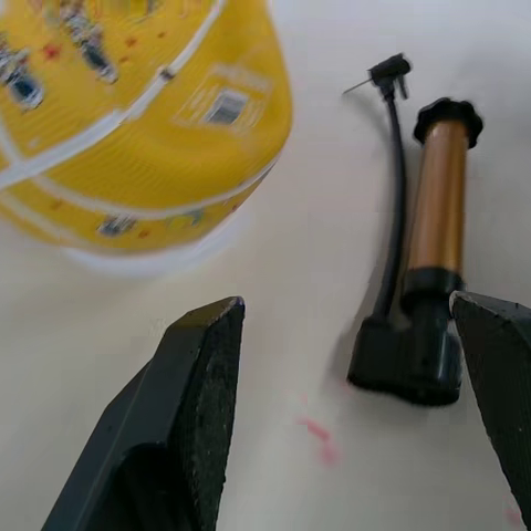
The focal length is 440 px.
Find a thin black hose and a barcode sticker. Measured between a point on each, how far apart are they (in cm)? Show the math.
Thin black hose: pixel (382, 306), depth ≈ 21.0 cm
Barcode sticker: pixel (227, 107), depth ≈ 18.0 cm
Difference in the image plane ≈ 10.9 cm
Depth difference = 21.0 − 18.0 = 3.0 cm
Distance = √(difference in the image plane² + depth difference²) = √(10.9² + 3.0²) = 11.3 cm
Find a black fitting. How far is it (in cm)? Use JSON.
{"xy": [444, 110], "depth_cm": 28.0}
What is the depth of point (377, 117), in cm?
32.0
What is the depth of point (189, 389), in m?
0.062
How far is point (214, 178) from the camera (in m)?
0.178
